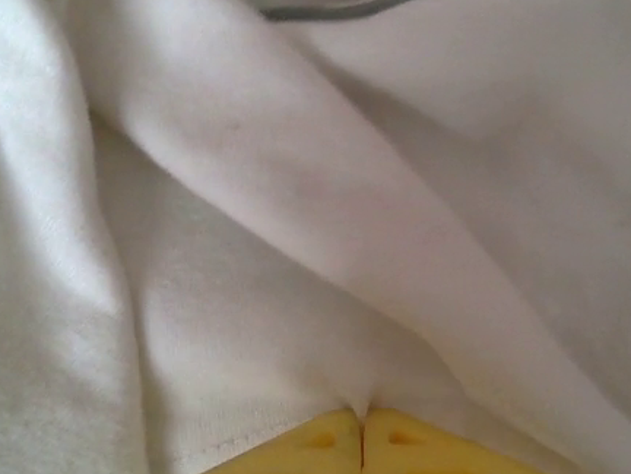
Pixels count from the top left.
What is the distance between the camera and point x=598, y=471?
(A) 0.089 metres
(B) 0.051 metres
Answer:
A
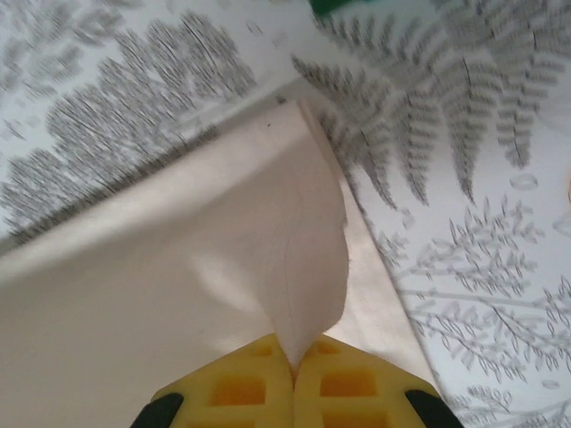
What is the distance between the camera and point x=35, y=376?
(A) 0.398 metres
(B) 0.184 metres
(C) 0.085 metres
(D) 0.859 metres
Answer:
B
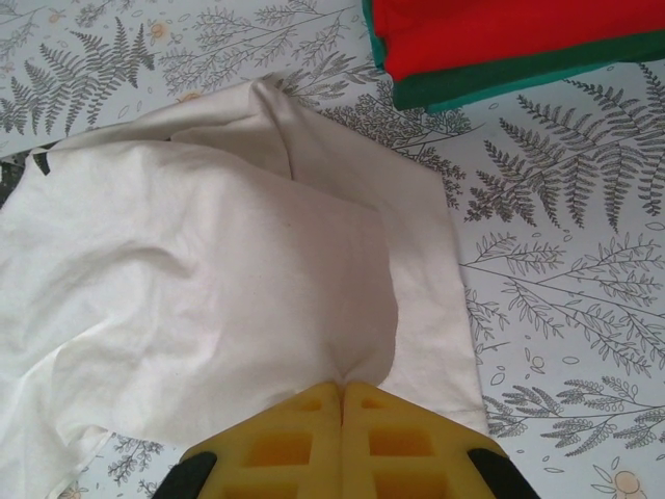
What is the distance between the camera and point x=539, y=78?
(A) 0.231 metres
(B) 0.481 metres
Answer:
A
